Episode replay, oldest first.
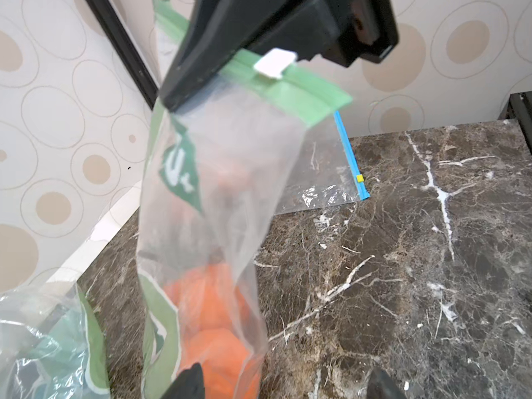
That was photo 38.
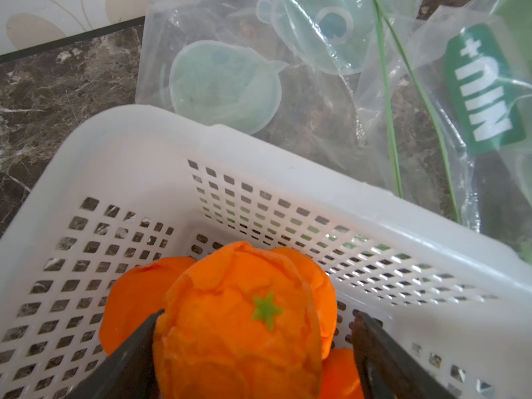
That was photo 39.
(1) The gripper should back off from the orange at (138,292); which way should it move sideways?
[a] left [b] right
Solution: b
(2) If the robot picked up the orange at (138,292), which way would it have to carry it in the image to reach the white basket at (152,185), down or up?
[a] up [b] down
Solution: a
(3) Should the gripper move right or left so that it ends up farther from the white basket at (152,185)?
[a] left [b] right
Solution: b
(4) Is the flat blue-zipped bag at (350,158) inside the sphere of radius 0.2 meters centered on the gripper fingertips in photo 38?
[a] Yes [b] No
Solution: b
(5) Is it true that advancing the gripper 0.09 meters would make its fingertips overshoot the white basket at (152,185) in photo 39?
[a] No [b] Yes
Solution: b
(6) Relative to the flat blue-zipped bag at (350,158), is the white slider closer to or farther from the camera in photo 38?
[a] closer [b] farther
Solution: a
